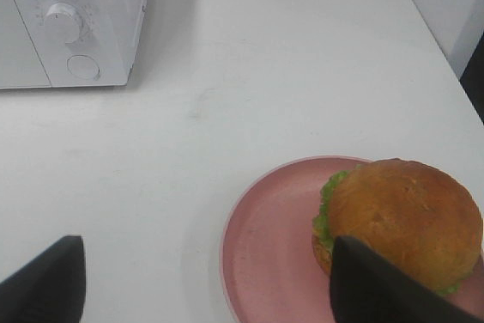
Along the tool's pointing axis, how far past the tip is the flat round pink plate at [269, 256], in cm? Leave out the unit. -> 22.2
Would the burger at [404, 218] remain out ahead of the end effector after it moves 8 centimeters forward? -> yep
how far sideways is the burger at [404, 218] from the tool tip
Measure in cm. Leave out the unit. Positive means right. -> 13.4
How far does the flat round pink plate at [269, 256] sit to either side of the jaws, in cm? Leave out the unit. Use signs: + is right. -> 5.8
